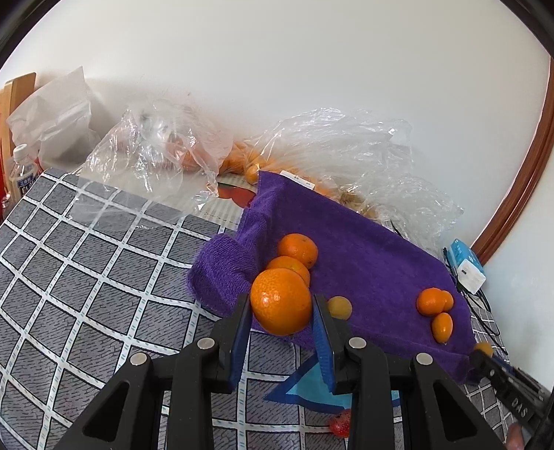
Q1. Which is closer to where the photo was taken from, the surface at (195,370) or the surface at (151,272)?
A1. The surface at (195,370)

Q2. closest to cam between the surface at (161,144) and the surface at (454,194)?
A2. The surface at (161,144)

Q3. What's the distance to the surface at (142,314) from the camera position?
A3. ~133mm

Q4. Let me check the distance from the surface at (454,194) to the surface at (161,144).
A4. ~627mm

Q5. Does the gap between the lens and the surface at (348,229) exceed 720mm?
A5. No

